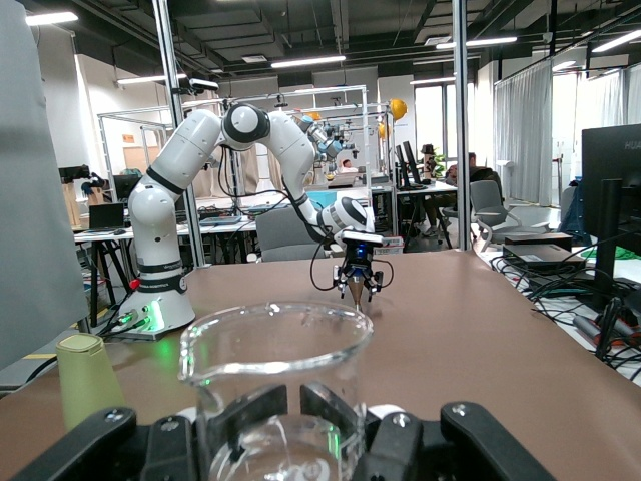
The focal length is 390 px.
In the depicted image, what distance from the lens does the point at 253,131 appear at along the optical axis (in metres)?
0.932

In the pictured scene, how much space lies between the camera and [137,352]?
950 millimetres

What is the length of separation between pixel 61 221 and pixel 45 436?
4.483ft

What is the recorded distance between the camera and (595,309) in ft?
3.166

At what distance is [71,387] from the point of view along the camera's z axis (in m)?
0.462

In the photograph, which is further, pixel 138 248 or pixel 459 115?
pixel 459 115

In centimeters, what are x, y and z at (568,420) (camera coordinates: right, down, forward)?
(38.4, 27.9, 59.9)

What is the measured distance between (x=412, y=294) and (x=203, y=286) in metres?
0.768

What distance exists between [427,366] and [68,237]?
174.6 centimetres

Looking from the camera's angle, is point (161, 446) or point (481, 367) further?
point (481, 367)

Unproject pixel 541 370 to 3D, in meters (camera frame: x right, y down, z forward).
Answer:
(0.418, 0.245, 0.734)

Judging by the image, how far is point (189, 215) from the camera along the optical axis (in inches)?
66.32

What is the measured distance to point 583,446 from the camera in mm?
545

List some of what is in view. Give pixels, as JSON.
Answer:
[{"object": "glass beaker", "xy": [275, 372]}]

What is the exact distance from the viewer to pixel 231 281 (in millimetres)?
1484

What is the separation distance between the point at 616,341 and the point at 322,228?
2.309 feet

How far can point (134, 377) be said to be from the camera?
83.2 centimetres

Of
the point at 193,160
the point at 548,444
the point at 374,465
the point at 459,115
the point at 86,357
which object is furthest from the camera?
the point at 459,115
